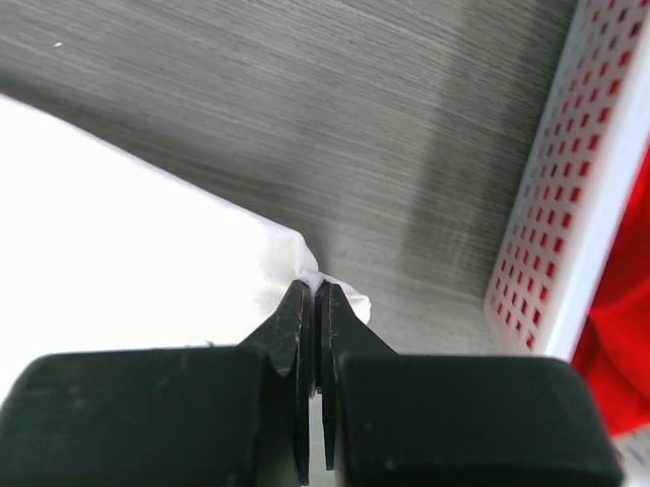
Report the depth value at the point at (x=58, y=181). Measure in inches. It's roughly 7.5 inches from the lens.
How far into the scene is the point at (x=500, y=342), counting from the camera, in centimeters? Around 20.2 centimeters.
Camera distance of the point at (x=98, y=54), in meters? The point at (x=98, y=54) sits about 0.191 meters away.
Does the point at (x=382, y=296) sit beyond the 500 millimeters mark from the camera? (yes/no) no
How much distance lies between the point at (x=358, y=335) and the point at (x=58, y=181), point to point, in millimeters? It's about 176 millimeters.
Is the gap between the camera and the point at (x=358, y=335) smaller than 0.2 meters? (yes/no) yes
